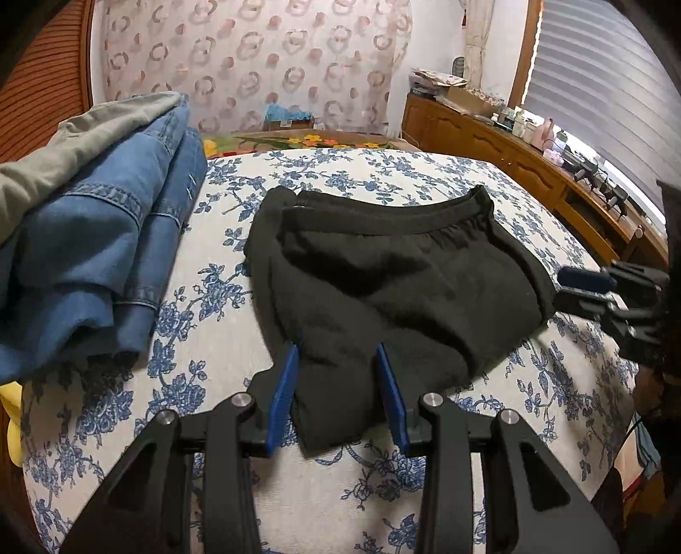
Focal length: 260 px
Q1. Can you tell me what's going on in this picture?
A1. A robot gripper with blue-tipped fingers is reaching toward a dark folded garment on a cloth-covered surface, with a pile of denim clothes to the left.

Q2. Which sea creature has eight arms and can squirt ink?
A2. An octopus

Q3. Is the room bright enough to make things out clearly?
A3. Yes, the room is well lit and most things are easy to see.

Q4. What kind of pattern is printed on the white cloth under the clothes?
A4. Floral

Q5. Which would the camera see as farther away: the cluttered wooden dresser @ (532, 158) or the blue-flowered sheet @ (204, 341)?
A5. The cluttered wooden dresser is more distant.

